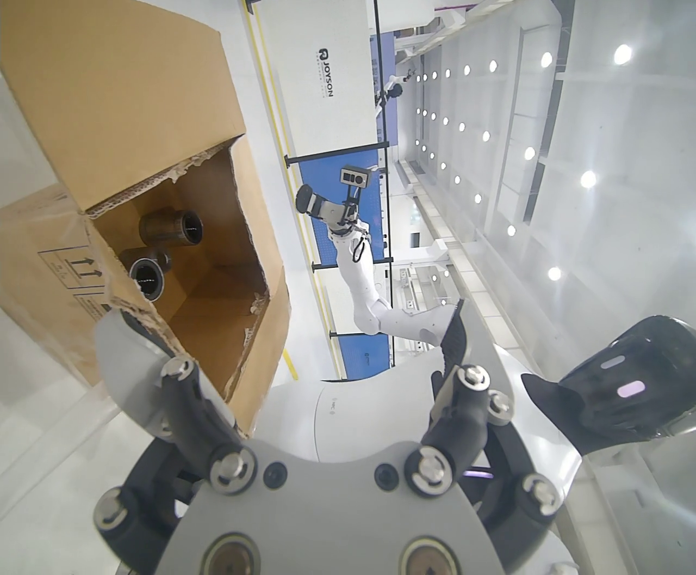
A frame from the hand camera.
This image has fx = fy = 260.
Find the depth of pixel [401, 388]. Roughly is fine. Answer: about 0.5 meters
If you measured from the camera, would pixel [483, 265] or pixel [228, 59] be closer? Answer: pixel [228, 59]
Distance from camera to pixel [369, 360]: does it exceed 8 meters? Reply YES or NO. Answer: NO
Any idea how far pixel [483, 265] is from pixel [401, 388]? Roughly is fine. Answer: about 6.5 meters
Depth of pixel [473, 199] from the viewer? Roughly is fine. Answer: about 6.2 meters
